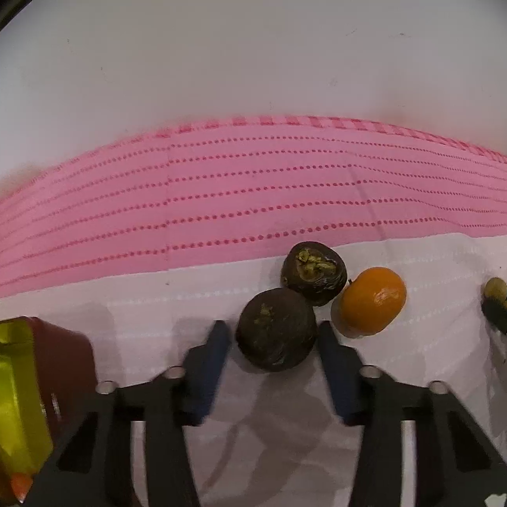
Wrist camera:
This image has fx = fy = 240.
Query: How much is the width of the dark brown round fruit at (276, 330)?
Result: Roughly 1.3 in.
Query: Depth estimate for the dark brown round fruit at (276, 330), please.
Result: 3.6 in, roughly.
